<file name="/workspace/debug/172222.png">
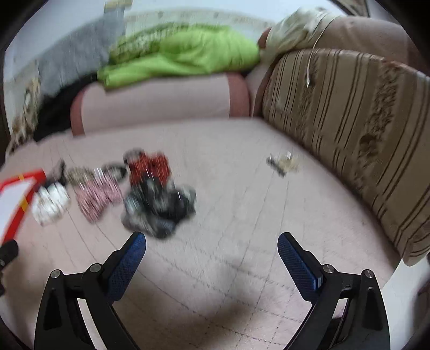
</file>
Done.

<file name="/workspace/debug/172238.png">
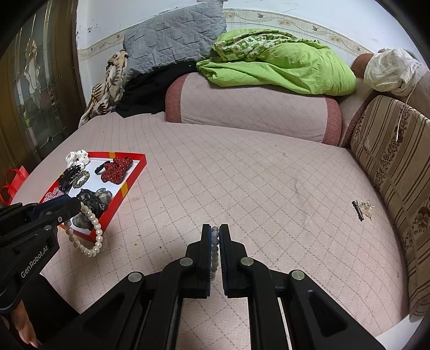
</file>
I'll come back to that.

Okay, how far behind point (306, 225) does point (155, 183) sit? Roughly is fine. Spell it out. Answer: Three inches
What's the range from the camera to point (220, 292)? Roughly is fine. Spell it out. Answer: Eight inches
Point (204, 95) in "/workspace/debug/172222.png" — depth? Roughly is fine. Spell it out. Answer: Twenty-three inches
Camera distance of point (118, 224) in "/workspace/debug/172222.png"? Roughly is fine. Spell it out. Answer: Eight inches
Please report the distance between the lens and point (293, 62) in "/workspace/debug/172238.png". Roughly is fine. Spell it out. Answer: Eighteen inches
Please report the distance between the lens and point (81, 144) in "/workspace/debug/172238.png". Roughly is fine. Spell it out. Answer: Twenty-one inches
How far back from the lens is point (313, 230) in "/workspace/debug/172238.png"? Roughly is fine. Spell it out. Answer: Eleven inches
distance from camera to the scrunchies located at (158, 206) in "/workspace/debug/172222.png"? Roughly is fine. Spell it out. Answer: Seven inches
